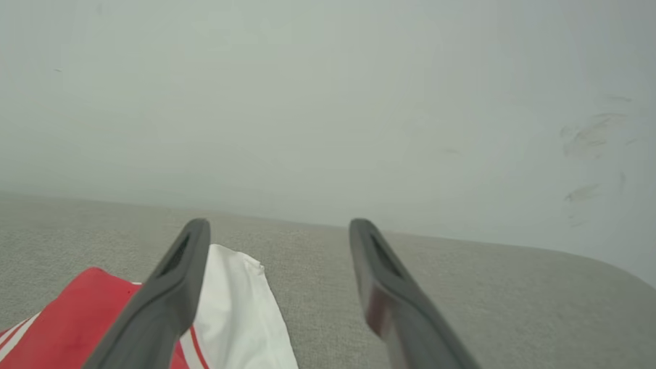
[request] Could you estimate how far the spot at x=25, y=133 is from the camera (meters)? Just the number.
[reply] 0.579
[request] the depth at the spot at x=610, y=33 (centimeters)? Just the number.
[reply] 51.8
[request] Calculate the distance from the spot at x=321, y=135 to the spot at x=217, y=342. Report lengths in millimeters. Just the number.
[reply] 399
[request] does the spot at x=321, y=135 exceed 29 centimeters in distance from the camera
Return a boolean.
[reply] True
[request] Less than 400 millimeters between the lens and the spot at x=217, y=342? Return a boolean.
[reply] True
